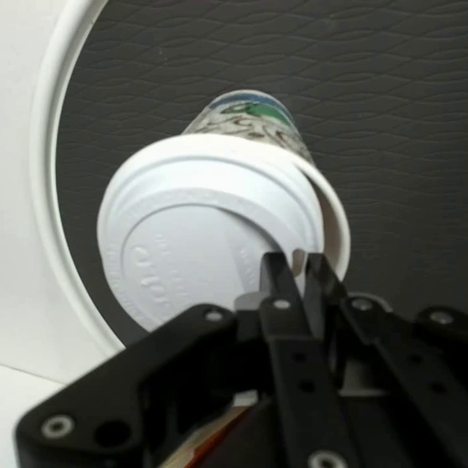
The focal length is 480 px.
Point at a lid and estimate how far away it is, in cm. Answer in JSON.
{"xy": [207, 205], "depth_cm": 16.0}
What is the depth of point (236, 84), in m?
0.27
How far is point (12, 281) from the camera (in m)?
0.42
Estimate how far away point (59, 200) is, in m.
0.34
